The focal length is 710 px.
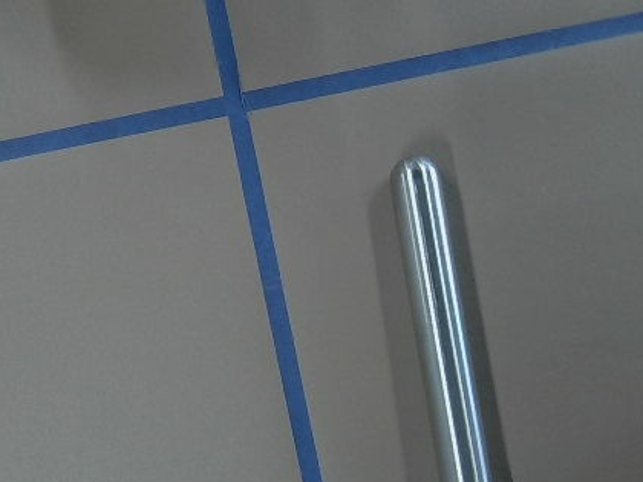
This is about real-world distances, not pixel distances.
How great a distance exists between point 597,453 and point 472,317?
9.5 centimetres

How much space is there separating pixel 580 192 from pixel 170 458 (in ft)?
0.80

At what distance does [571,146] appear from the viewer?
36.6 centimetres

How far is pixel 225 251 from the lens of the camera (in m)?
0.35

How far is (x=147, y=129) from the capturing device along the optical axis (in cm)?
35.1

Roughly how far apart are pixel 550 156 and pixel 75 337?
0.25 m

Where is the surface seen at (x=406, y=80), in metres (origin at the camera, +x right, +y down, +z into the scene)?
(0.042, -0.079, 0.360)

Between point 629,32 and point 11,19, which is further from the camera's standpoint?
point 629,32

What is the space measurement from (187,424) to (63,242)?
11.0cm

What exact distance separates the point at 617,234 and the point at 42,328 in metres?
0.29

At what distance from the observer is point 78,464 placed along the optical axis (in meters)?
0.35

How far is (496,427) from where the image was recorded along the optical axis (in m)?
0.36

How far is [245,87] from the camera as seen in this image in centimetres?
35.4

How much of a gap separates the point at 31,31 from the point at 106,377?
175mm

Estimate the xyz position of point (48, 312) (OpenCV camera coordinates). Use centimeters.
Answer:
(-13.6, 3.6, 34.6)

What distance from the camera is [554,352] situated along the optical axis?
0.36 m

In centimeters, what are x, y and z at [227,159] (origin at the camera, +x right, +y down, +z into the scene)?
(-4.7, -4.0, 35.3)

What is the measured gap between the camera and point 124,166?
0.35m

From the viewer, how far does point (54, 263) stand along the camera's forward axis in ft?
1.14
